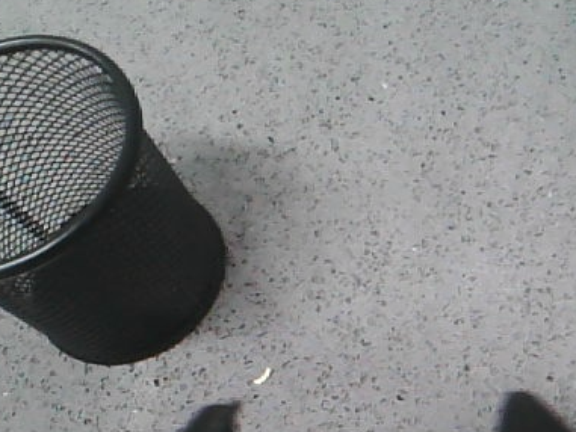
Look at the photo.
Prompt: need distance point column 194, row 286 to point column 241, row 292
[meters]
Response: 0.023 m

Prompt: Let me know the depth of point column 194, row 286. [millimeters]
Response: 291 mm

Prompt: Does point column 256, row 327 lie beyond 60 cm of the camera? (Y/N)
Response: N

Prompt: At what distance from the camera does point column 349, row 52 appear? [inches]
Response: 14.0 in

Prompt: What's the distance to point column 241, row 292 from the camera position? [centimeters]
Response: 30.5 cm

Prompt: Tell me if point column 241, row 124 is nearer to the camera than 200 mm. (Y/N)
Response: N

